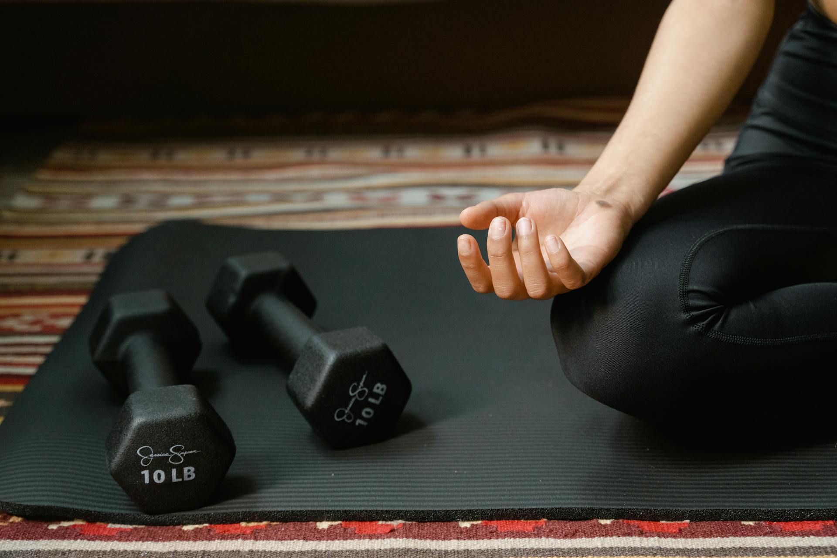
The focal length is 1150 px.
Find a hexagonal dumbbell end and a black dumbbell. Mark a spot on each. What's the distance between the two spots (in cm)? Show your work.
Hexagonal dumbbell end: pixel (169, 448), depth ~ 79.2 cm
Black dumbbell: pixel (158, 404), depth ~ 80.6 cm
Offset in the image plane ~ 3.1 cm
Depth offset = 80.6 - 79.2 = 1.4 cm
Straight-line distance = sqrt(offset in the image plane**2 + depth offset**2) = sqrt(3.1**2 + 1.4**2) = 3.4 cm
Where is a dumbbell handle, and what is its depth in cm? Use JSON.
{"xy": [282, 324], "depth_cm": 94.7}
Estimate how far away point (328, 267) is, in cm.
115.6
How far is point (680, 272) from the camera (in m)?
0.80
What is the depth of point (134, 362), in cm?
90.7
